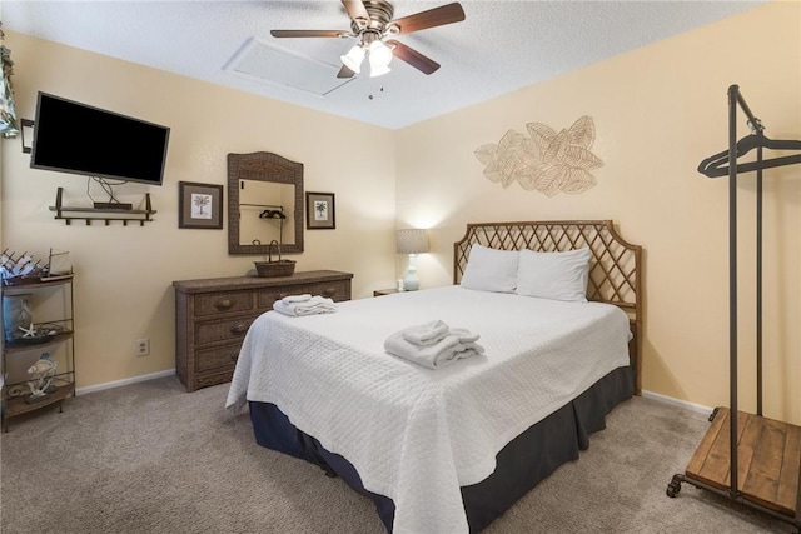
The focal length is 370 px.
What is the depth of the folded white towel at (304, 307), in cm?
224.6
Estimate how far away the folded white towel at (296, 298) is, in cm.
228.5
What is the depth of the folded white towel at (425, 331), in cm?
148.7
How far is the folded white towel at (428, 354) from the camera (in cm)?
143.3
